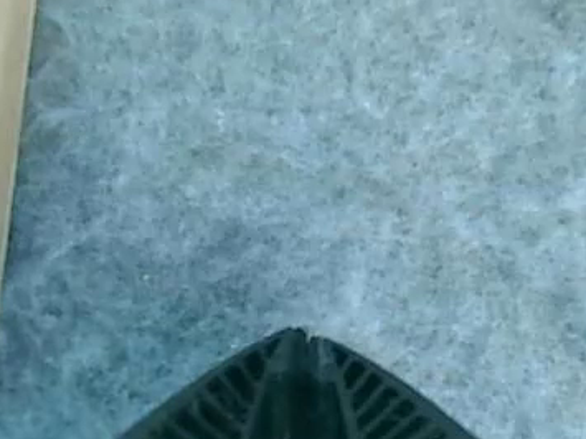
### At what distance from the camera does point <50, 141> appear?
15 cm

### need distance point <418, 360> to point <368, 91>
5 cm

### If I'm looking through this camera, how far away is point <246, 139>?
14 cm

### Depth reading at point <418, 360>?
14 cm

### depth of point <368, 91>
14 cm

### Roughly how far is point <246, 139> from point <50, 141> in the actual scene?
4 cm

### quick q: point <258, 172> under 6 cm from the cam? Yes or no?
no

